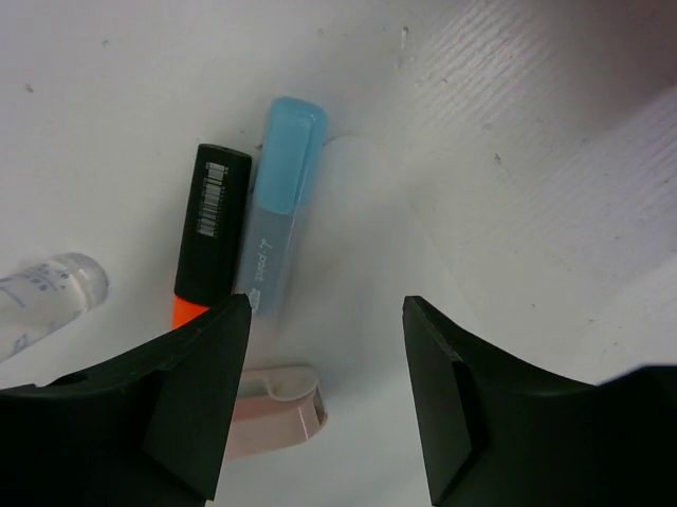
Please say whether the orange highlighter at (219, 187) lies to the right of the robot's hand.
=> no
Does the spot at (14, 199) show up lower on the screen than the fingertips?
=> no
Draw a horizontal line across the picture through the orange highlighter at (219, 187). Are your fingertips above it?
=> no
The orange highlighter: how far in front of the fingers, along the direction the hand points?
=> 5.4cm
